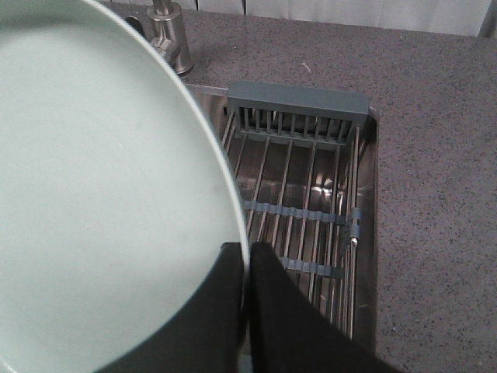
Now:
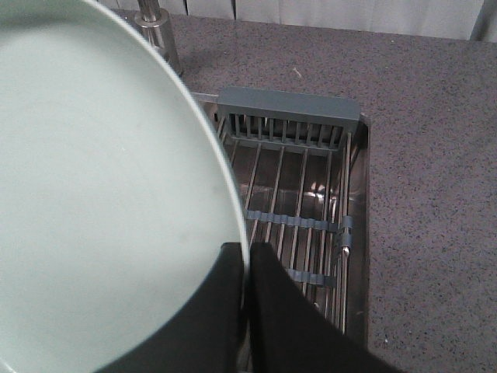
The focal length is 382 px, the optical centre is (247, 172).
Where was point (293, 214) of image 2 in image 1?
[301, 207]
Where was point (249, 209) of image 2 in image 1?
[258, 201]
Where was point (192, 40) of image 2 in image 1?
[202, 34]
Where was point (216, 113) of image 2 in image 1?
[225, 107]
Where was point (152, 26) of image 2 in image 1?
[164, 20]
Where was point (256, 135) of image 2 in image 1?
[265, 129]
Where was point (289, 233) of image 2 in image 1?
[297, 225]
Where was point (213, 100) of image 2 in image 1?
[223, 94]
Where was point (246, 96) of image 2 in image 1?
[256, 90]
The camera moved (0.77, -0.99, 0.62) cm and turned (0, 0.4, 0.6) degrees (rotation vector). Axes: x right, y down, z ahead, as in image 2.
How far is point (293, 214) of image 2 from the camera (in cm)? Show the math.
Match in image 1: (301, 207)
Lens distortion: small
Without the rotation = (301, 207) rotated by (0, -0.4, -0.6) degrees = (299, 206)
Disparity in y = 206 − 214 = -8 px, too small to triangulate
Depth ≈ 49.9 cm
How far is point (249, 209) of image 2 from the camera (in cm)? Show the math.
Match in image 1: (258, 201)
Lens distortion: small
Without the rotation = (258, 201) rotated by (0, -0.4, -0.6) degrees = (256, 201)
Disparity in y = 201 − 209 = -8 px, too small to triangulate
Depth ≈ 50.7 cm
